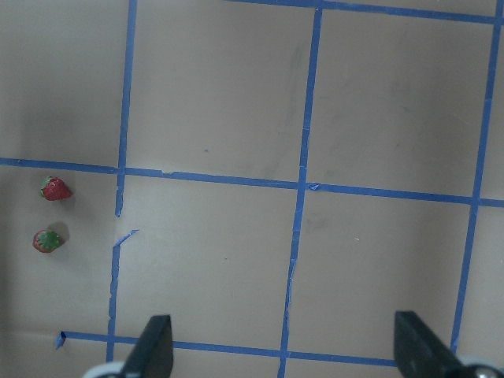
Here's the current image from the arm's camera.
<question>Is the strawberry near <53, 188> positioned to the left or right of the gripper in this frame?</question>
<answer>left</answer>
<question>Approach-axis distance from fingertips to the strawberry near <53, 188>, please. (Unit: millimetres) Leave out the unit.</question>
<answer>307</answer>
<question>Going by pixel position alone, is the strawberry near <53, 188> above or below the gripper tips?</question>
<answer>above</answer>
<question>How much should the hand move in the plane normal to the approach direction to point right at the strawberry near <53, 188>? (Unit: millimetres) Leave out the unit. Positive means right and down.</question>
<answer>(-271, -28)</answer>
